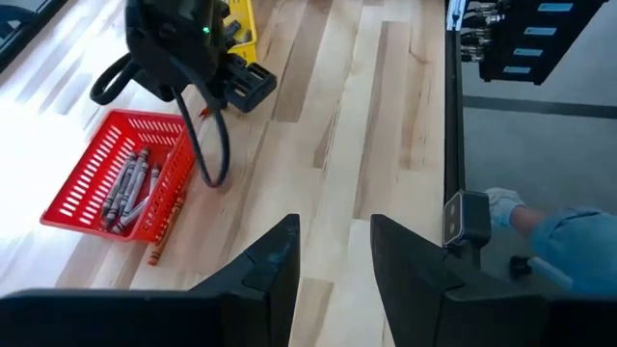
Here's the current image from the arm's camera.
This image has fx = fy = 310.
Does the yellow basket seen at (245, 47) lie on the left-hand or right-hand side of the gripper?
left
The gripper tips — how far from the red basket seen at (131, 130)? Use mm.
388
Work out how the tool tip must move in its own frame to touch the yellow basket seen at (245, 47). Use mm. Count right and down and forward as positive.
[-100, -75, 359]
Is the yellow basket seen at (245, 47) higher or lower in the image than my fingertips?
higher
